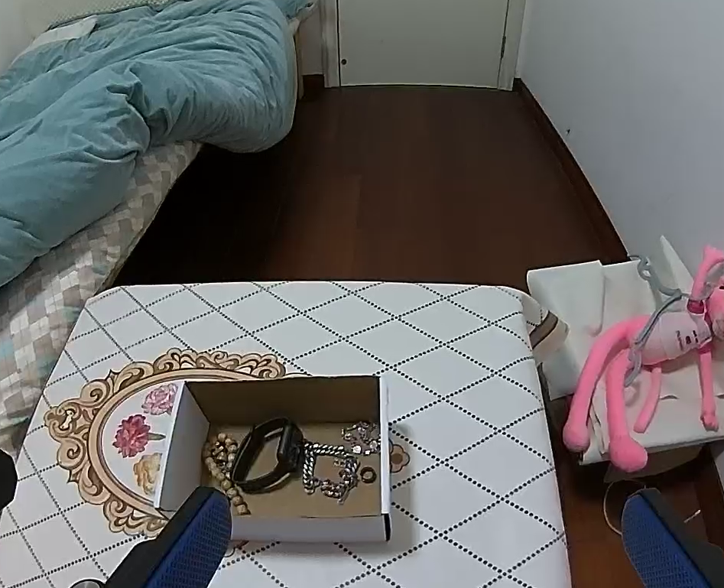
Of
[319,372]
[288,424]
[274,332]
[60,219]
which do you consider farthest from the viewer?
[60,219]

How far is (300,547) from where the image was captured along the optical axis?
1.139 ft

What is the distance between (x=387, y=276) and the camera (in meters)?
1.223

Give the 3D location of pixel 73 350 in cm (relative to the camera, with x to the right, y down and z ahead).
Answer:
(-36.9, 5.8, 51.6)

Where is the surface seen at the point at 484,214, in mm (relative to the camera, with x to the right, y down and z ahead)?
(368, -249, 1402)

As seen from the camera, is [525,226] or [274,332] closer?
[274,332]

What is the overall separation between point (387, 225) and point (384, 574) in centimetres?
113.3

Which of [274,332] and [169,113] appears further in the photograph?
[169,113]

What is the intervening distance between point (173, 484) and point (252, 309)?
246 mm

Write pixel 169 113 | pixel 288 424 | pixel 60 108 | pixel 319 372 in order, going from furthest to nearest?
pixel 169 113 → pixel 60 108 → pixel 319 372 → pixel 288 424

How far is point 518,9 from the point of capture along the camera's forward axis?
185.6cm

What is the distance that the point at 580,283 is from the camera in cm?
86.2

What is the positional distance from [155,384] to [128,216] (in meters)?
0.395

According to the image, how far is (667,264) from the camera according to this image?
0.796 meters

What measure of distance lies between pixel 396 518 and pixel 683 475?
75.5 cm

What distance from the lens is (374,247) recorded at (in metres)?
1.306

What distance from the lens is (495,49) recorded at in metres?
2.024

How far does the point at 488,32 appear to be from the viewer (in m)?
1.962

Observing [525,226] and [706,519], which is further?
[525,226]

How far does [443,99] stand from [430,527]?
2080 mm

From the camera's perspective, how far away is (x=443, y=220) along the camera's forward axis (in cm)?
138.2

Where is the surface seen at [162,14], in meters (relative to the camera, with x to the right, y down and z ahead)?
(-0.769, -1.053, 1.424)

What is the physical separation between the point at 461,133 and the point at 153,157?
1.300 m
